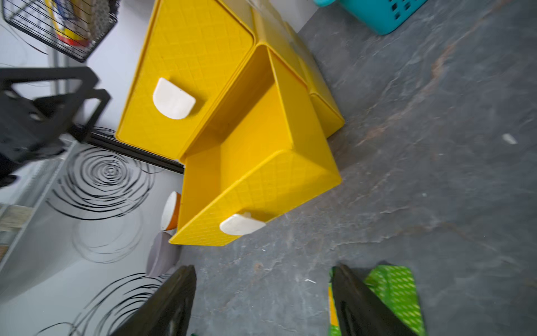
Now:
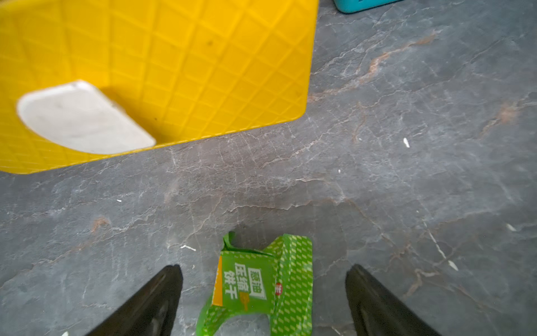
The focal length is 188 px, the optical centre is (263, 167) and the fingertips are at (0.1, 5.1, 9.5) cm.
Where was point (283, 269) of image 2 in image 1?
[384, 298]
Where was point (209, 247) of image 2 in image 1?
[323, 280]
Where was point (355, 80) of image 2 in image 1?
[418, 94]
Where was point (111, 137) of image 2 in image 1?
[248, 227]
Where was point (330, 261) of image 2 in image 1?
[437, 290]
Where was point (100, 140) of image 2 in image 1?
[245, 230]
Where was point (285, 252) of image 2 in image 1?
[384, 282]
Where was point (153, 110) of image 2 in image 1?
[261, 208]
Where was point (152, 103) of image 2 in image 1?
[259, 206]
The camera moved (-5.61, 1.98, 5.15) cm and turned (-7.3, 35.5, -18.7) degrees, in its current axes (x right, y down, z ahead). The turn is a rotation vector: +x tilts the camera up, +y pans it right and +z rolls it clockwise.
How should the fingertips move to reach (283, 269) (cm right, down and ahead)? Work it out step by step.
In image 1: (384, 298)
Lens distortion: small, but non-square pixels can throw off triangulation
Depth ≈ 13.4 cm
Right of the camera ≈ 1.4 cm
Down from the camera ≈ 6.8 cm
From the fingertips = (right, down, depth) − fingertips = (1.4, 6.8, 13.4) − (0.1, 5.1, 9.5) = (1.3, 1.7, 3.9) cm
Between the fingers? no
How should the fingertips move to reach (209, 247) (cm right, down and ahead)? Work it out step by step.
In image 1: (323, 280)
Lens distortion: small, but non-square pixels can throw off triangulation
Depth ≈ 15.7 cm
Right of the camera ≈ -4.5 cm
Down from the camera ≈ 6.3 cm
From the fingertips = (right, down, depth) − fingertips = (-4.5, 6.3, 15.7) − (0.1, 5.1, 9.5) = (-4.6, 1.2, 6.2) cm
Between the fingers? no
